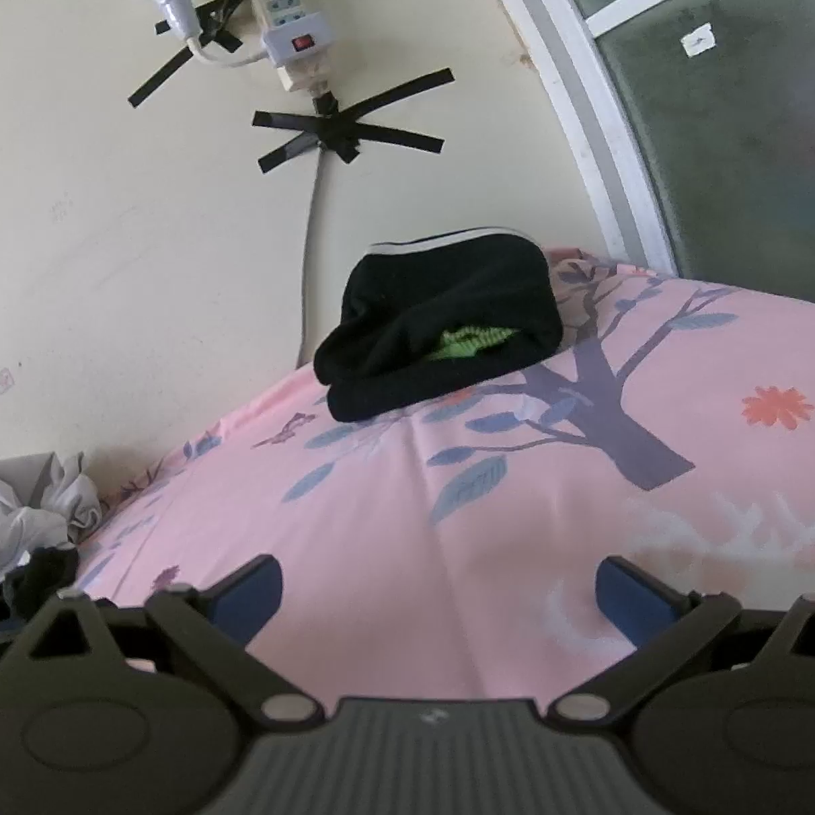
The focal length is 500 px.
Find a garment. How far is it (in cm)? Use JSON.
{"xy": [386, 286], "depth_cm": 41.2}
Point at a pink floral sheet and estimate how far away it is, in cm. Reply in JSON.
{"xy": [764, 450], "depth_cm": 16.2}
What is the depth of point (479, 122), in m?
0.484
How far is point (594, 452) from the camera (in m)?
0.210
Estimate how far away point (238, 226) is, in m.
0.473
